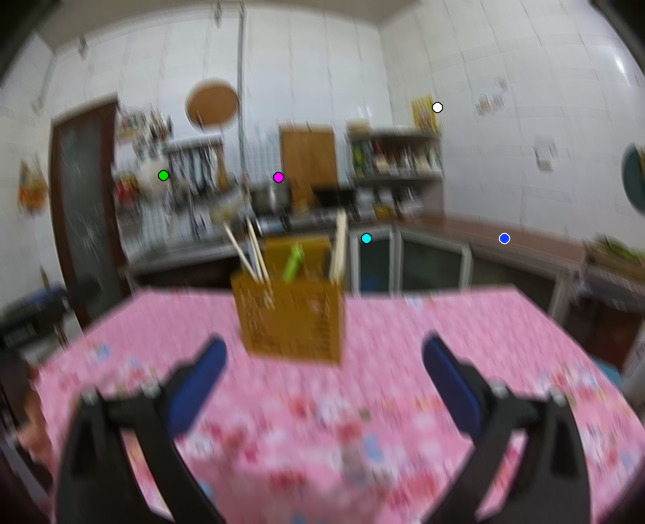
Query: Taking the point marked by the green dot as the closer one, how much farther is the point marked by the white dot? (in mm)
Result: 288mm
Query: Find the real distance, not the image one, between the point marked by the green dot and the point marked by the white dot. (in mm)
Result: 1973mm
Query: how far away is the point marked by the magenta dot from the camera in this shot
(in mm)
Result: 1650mm
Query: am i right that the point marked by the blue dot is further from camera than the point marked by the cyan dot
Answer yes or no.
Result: no
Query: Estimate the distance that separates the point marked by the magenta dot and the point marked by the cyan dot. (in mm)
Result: 768mm
